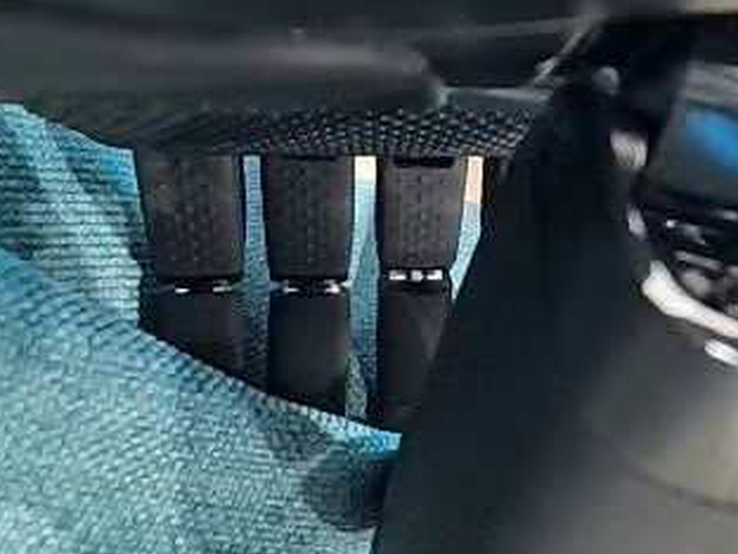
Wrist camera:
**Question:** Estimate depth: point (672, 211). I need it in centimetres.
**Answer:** 7 centimetres.

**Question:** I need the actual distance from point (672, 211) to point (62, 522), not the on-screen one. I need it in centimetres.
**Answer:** 8 centimetres.

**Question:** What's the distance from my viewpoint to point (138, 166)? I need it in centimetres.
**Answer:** 10 centimetres.

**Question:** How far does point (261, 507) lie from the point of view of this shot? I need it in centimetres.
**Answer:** 9 centimetres.

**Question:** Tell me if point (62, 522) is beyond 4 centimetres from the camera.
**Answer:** Yes.

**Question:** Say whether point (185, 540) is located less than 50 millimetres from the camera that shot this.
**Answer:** No.

